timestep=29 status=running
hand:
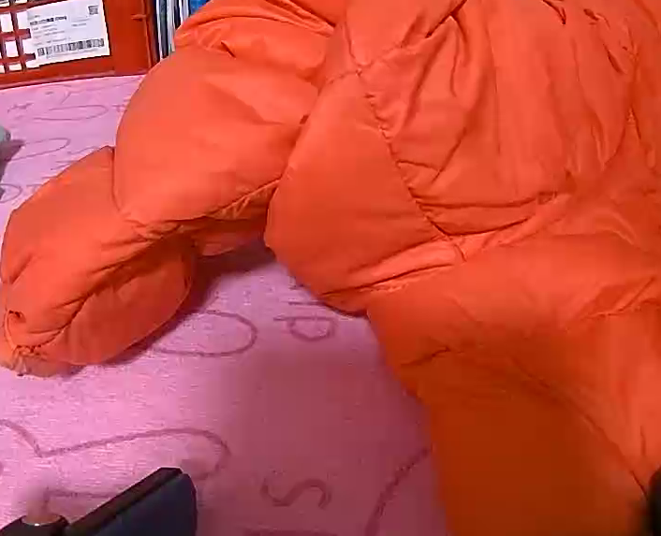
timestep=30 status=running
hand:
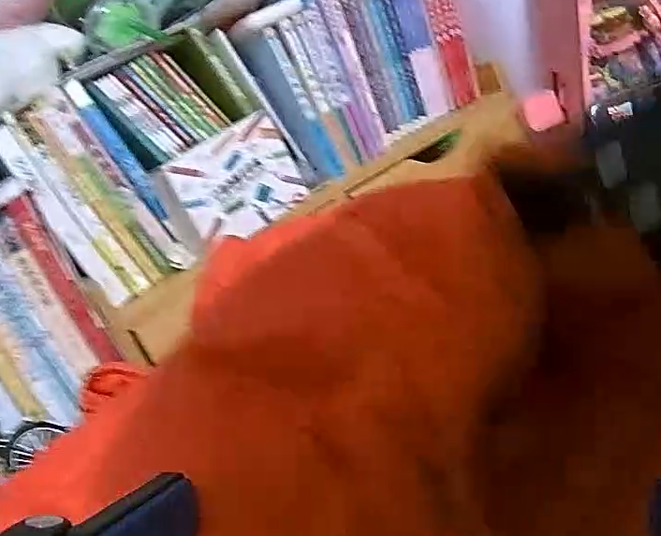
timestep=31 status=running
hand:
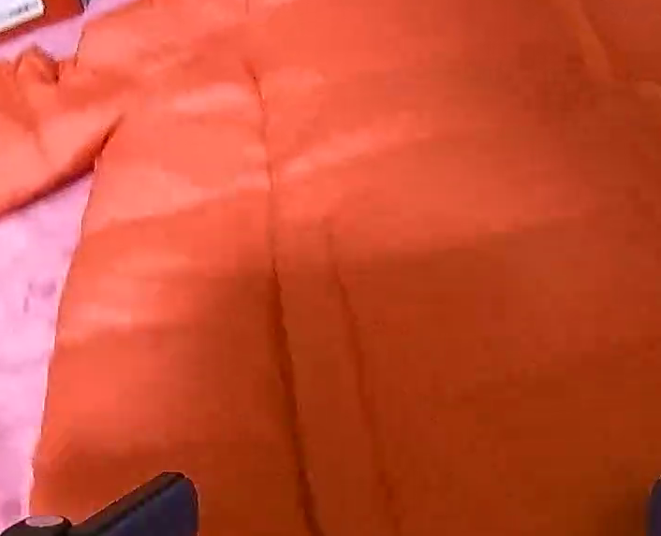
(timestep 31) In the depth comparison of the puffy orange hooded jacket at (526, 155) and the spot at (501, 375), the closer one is the spot at (501, 375).
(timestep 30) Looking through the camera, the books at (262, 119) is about 63.5 centimeters away.
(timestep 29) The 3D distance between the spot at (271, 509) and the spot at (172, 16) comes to 36.9 centimeters.
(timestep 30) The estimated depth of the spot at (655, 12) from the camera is 57.4 centimeters.
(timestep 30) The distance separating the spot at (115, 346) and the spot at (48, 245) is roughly 10.3 centimeters.
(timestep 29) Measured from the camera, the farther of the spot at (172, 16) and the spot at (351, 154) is the spot at (172, 16).
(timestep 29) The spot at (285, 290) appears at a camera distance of 22.2 centimeters.
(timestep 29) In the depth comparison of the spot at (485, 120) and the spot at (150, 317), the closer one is the spot at (485, 120).
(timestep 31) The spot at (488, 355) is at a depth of 18.4 centimeters.
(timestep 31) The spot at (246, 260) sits 23.1 centimeters from the camera.
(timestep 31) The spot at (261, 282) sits 22.2 centimeters from the camera.
